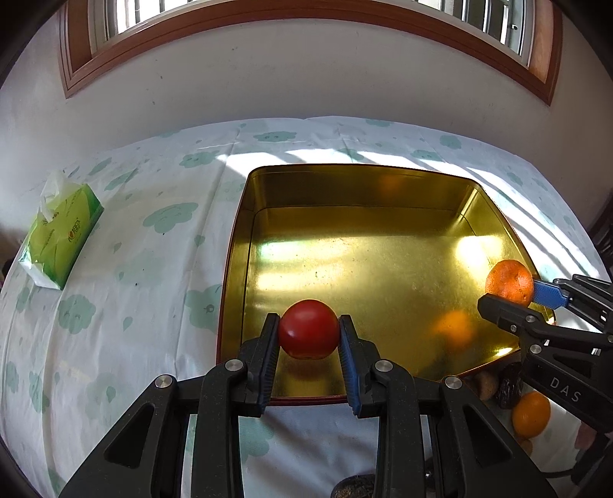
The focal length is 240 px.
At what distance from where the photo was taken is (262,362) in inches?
3.05

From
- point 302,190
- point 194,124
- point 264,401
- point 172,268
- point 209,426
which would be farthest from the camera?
point 194,124

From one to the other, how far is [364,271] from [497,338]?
136 mm

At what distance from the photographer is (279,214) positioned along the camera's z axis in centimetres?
22.1

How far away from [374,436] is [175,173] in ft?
1.186

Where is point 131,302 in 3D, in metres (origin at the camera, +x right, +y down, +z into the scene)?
(-0.153, 0.038, 0.159)

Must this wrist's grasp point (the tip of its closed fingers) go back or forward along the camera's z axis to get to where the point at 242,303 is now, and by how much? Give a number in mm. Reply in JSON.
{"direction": "forward", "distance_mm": 25}

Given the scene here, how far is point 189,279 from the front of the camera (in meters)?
0.176

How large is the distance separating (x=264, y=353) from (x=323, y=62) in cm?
56.0

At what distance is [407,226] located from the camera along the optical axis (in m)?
0.216

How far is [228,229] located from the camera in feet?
0.688

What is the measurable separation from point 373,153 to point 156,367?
14.06 inches

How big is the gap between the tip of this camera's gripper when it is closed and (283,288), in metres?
0.048

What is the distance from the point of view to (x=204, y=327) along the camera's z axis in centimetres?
15.2

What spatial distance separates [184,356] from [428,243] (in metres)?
0.228

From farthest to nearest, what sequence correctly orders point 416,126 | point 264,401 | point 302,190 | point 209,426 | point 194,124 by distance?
point 194,124 > point 416,126 > point 302,190 > point 264,401 > point 209,426

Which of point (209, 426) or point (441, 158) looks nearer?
point (209, 426)

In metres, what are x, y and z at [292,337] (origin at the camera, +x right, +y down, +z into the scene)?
(-0.007, 0.035, 0.101)

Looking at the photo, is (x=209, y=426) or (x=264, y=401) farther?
(x=264, y=401)

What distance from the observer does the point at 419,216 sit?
226 mm

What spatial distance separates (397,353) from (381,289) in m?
0.052

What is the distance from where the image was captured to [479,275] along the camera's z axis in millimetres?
182

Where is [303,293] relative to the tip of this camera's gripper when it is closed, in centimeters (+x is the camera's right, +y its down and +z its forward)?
(-0.3, -0.9, 4.1)

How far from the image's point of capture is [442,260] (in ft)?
0.632

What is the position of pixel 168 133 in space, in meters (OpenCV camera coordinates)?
(-0.282, -0.252, 0.362)

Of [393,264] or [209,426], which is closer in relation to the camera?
[209,426]

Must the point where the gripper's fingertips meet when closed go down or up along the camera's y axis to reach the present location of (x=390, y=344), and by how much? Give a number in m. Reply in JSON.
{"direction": "down", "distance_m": 0.024}
